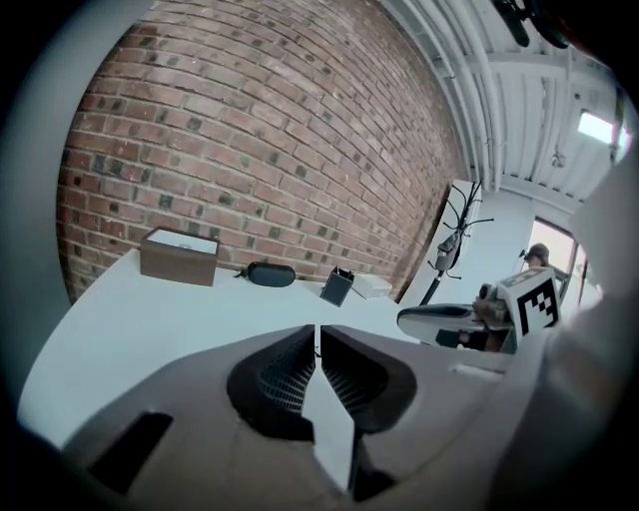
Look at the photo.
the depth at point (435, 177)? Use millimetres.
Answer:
981 mm
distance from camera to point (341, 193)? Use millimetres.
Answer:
604 mm
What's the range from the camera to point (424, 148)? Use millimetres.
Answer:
779 mm
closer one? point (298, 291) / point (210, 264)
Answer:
point (210, 264)
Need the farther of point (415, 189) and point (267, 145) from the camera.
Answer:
point (415, 189)
